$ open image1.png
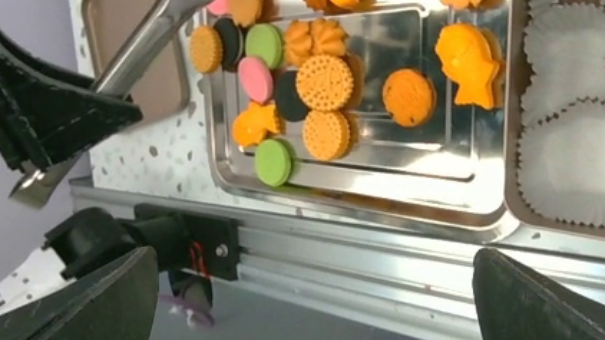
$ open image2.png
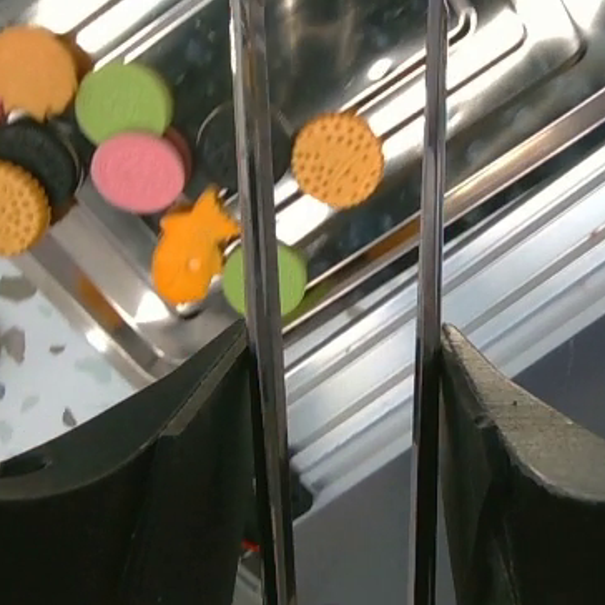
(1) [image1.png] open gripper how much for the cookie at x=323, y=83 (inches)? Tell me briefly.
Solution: My estimate is 1.8 inches.
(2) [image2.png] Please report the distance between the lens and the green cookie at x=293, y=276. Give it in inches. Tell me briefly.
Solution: Close to 13.7 inches.
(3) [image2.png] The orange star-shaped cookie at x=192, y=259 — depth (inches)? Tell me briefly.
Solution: The orange star-shaped cookie at x=192, y=259 sits about 13.2 inches away.
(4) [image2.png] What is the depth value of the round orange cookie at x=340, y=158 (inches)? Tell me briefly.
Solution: Roughly 12.9 inches from the viewpoint.
